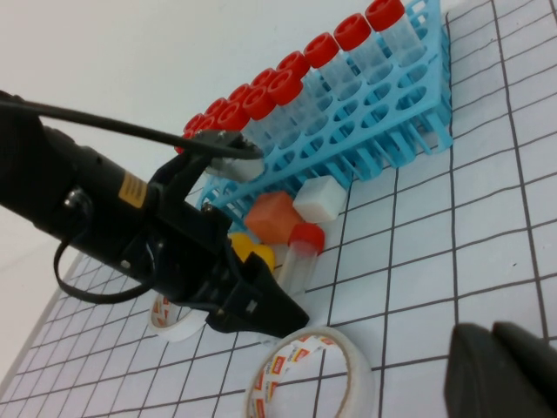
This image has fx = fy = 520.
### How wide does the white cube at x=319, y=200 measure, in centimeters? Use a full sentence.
The span of the white cube at x=319, y=200 from edge to edge is 4.0 cm.

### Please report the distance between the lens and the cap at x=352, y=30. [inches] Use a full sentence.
From the viewpoint of this photo, the cap at x=352, y=30 is 16.4 in away.

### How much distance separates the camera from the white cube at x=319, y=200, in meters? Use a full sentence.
Looking through the camera, the white cube at x=319, y=200 is about 0.425 m away.

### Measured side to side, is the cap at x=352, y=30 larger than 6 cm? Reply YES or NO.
NO.

